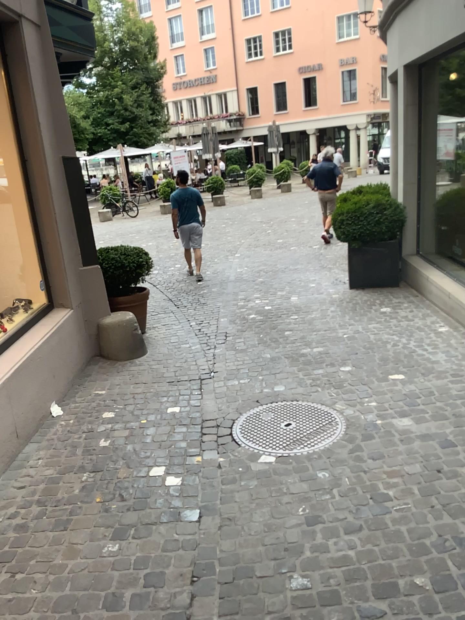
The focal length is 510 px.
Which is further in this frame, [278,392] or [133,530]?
[278,392]

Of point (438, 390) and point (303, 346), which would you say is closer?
point (438, 390)

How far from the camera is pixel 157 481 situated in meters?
2.84

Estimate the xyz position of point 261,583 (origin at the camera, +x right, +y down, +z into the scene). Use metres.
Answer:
(0.12, 1.12, 2.05)

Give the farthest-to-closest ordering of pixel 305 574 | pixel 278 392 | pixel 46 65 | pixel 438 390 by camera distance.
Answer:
pixel 46 65 > pixel 278 392 > pixel 438 390 > pixel 305 574

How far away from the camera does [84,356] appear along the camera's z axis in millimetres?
4766

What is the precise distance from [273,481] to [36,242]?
2.98 meters

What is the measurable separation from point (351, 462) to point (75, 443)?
1.74m

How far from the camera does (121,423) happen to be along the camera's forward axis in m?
3.54

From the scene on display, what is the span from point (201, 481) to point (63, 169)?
2.96 meters

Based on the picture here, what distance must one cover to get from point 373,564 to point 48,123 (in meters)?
3.95

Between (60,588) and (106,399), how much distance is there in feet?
6.21

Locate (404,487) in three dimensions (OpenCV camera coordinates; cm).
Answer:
(85, 91, 253)

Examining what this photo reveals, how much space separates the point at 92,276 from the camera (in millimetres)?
4832

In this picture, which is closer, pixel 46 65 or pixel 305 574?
pixel 305 574

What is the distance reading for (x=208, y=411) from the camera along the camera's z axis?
3656 millimetres

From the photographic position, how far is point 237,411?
3613 millimetres

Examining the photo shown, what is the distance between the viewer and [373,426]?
3.17 meters

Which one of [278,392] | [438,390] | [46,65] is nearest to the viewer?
[438,390]

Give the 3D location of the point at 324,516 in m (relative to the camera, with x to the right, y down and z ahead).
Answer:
(0.44, 1.00, 2.42)

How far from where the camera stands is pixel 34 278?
450cm

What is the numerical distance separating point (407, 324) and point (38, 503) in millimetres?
3540

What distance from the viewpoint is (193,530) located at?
96.0 inches
